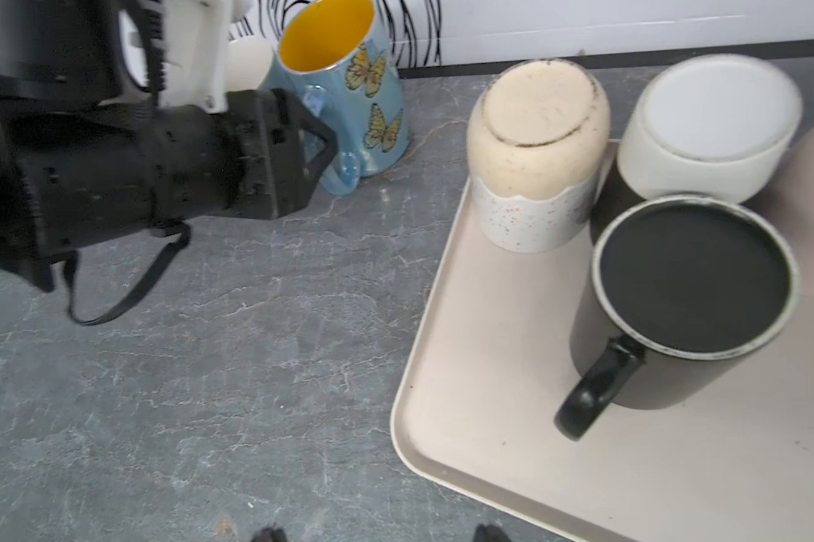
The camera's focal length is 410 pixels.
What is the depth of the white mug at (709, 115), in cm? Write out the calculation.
Physical size ≈ 7.3 cm
Edge pixels: (706, 194), (713, 54)
Size in pixels = √((713 - 706)² + (194 - 54)²) = 140 px
Depth = focal length × physical size / size in pixels = 410 × 7.3 / 140 = 21.4 cm
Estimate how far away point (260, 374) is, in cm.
35.7
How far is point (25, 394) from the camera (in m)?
0.440
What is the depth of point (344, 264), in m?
0.372
